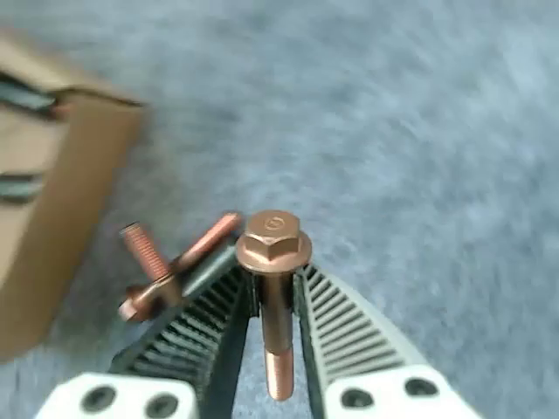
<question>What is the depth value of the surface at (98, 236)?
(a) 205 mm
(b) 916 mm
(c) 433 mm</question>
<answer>(a) 205 mm</answer>
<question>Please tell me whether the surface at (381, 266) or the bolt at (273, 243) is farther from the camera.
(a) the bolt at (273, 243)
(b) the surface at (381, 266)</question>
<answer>(b) the surface at (381, 266)</answer>
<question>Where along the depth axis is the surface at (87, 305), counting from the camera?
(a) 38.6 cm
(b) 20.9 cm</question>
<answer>(b) 20.9 cm</answer>
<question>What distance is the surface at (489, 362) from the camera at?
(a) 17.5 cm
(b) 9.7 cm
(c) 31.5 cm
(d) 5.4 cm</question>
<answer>(a) 17.5 cm</answer>
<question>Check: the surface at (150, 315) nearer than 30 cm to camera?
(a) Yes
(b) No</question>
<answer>(a) Yes</answer>
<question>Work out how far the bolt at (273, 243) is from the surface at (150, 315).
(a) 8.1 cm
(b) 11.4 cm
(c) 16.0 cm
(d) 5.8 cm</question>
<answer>(b) 11.4 cm</answer>
